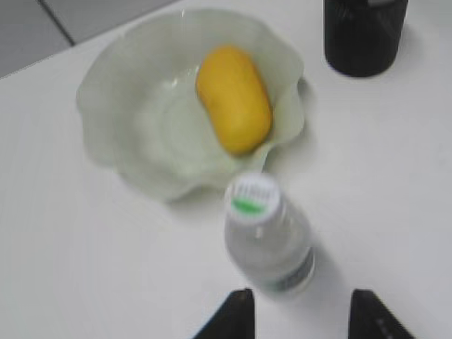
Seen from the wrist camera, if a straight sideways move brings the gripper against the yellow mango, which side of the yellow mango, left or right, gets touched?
right
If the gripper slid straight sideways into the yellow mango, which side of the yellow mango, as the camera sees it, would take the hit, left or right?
right
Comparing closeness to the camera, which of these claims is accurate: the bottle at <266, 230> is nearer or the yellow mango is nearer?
the bottle is nearer
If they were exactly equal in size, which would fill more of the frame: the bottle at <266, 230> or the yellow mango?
the bottle
